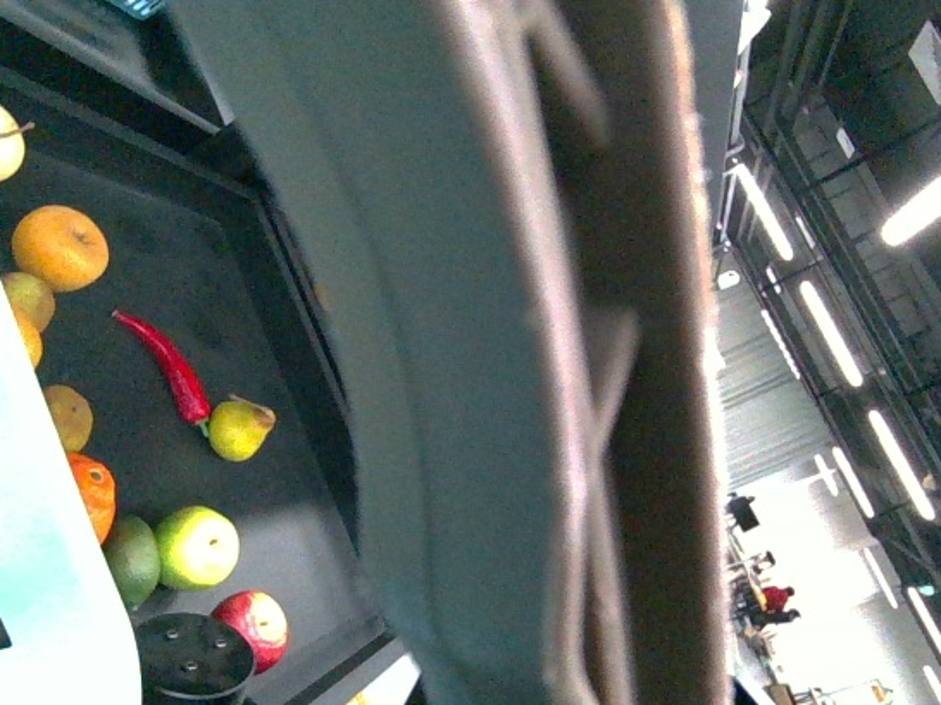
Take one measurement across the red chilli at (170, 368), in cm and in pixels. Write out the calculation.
True size ~ 13.8 cm
Opposite edges: (135, 317), (207, 422)
Size in pixels = sqrt((207 - 135)**2 + (422 - 317)**2) = 127 px
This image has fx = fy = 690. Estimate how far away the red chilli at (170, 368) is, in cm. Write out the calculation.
Distance = focal length * true size / size in pixels = 690 * 13.8 / 127 = 75.0 cm
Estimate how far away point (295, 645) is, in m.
0.767
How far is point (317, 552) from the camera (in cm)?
87.6
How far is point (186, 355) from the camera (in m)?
0.818
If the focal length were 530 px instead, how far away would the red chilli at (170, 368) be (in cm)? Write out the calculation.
Distance = focal length * true size / size in pixels = 530 * 13.8 / 127 = 57.6 cm
